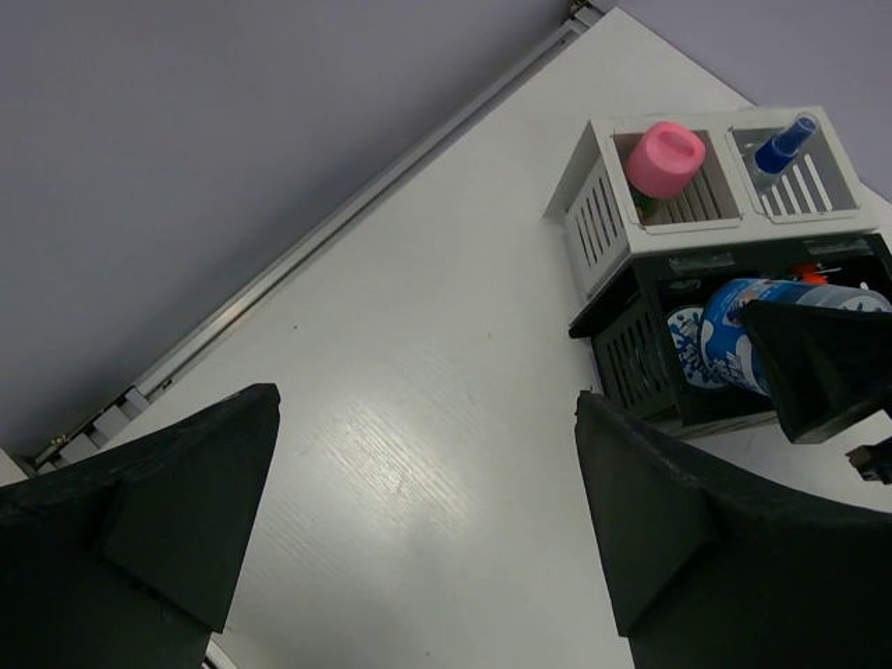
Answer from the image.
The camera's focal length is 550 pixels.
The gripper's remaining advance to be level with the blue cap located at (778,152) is 0.267 metres.
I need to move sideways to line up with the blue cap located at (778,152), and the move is 0.240 metres right.
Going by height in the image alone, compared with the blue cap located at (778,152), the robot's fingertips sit lower.
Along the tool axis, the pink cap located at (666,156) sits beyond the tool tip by 0.231 metres.
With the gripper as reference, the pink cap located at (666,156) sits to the right.
